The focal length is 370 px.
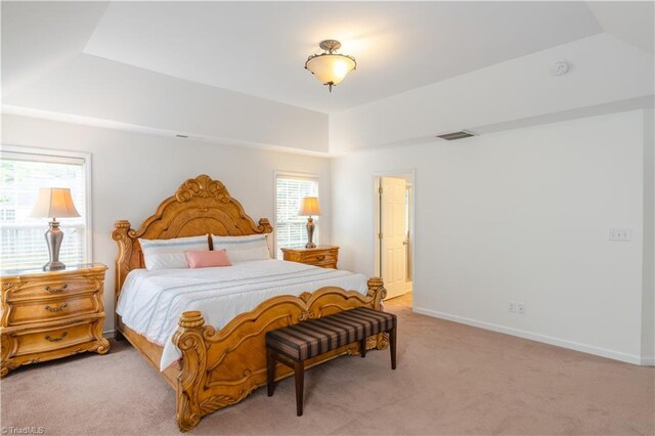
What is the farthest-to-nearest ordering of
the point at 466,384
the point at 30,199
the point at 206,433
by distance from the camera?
1. the point at 30,199
2. the point at 466,384
3. the point at 206,433

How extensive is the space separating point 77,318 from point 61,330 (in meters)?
0.15

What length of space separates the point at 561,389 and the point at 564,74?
2601mm

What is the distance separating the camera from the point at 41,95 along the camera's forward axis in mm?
3275

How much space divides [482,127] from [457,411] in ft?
9.07

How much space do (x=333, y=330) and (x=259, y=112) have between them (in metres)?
3.08

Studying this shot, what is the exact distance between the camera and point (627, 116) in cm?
328

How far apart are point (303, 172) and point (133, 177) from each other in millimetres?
2424

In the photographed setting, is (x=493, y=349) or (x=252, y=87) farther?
(x=252, y=87)

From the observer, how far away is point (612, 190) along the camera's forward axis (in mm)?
3365

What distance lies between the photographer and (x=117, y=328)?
384 cm

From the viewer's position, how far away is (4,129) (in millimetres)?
3389

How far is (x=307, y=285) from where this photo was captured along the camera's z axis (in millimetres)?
3133

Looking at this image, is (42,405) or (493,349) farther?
(493,349)

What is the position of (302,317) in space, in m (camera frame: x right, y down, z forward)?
(-0.20, 0.80, 2.97)

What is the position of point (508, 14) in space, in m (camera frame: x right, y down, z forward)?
(1.31, -1.47, 2.68)

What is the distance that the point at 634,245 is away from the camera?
3266 millimetres

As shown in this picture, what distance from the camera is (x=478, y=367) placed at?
3178 millimetres

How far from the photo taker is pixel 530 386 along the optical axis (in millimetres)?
2836

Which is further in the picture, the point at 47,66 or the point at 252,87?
the point at 252,87

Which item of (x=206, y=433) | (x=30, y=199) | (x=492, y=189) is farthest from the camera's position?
(x=492, y=189)

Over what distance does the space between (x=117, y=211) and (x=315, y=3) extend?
9.85ft

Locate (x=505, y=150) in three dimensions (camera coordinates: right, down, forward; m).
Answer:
(1.95, -0.74, 4.07)
